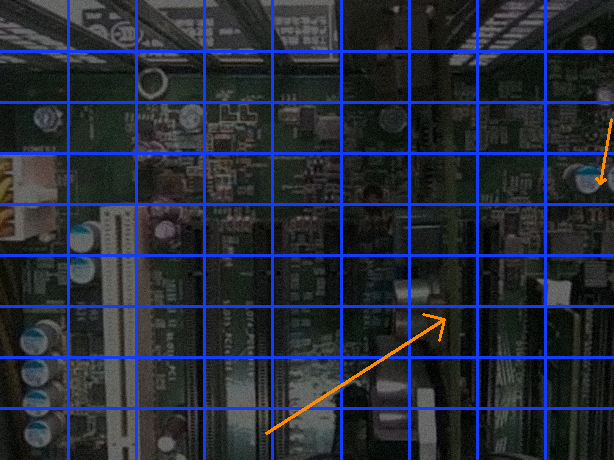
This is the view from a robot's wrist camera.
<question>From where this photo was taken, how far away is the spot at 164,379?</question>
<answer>19.4 cm</answer>
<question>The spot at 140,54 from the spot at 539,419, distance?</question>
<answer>15.3 cm</answer>
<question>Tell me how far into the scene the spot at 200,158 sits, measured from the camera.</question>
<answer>18.9 cm</answer>
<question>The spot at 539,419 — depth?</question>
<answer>18.4 cm</answer>
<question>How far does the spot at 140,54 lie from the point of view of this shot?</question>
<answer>17.2 cm</answer>
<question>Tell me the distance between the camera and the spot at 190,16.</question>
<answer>18.5 cm</answer>
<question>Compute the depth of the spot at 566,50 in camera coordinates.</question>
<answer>17.6 cm</answer>
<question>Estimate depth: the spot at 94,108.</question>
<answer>18.9 cm</answer>
